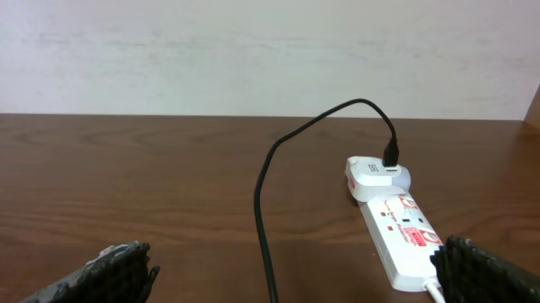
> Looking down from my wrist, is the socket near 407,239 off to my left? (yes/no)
No.
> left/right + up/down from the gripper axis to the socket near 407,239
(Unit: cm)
Right by 12.3cm; down by 12.5cm.
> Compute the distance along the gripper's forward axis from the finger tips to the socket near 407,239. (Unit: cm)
16.6cm.
